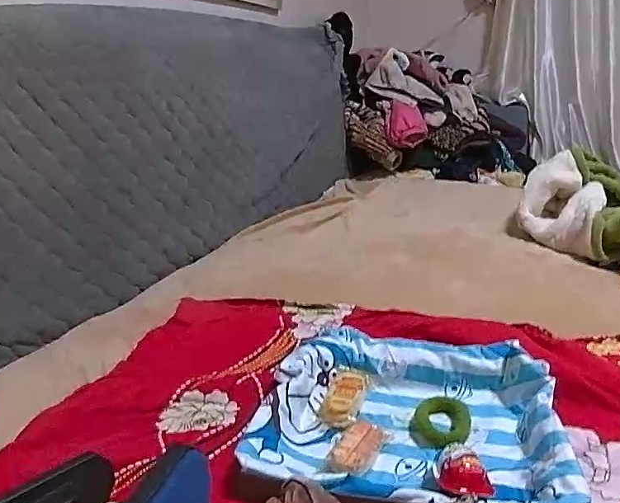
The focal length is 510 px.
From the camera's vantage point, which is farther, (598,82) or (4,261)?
(598,82)

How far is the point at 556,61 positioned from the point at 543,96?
21.1cm

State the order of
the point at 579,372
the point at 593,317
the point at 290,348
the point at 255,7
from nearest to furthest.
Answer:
the point at 579,372 → the point at 290,348 → the point at 593,317 → the point at 255,7

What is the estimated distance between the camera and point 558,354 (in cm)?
62.1

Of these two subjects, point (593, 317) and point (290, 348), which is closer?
point (290, 348)

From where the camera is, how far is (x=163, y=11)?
1223 millimetres

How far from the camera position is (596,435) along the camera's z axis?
487 millimetres

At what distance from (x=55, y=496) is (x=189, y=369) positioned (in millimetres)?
551

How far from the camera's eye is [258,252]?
3.741ft

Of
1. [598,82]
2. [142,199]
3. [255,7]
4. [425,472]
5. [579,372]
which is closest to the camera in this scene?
[425,472]

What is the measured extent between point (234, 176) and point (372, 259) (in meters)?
0.477

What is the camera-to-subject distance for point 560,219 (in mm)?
1100

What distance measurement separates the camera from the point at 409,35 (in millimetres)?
2663

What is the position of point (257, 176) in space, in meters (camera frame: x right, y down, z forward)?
(-0.152, -0.214, 1.435)

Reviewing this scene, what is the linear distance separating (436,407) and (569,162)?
0.906 metres

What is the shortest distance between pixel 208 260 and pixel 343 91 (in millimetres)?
1155

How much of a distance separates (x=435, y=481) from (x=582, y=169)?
1021mm

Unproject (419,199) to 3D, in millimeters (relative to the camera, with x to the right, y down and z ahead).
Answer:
(340, -164, 1562)

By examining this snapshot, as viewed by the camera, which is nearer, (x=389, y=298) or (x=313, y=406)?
(x=313, y=406)

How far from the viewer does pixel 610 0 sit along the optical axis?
2.082 meters

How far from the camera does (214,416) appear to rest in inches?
22.93

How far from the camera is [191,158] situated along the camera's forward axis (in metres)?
1.188

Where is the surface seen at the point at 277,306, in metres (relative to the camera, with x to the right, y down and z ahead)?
(-0.056, 0.092, 0.860)
